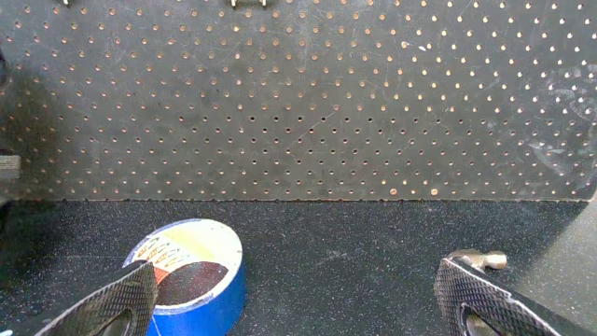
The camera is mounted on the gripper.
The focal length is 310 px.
What's the along-axis gap between the gripper tips and the tape roll located at (186, 266) (cm)? Tell me briefly. Looks like 12.8 cm.
Does the end effector have to travel left to line up with the tape roll located at (186, 266)? (Y/N) Y.
I'd like to know the vertical offset, gripper frame, from my fingers' line to the tape roll located at (186, 266). Answer in cm. Tell me briefly. That's 13.4 cm down, gripper frame.
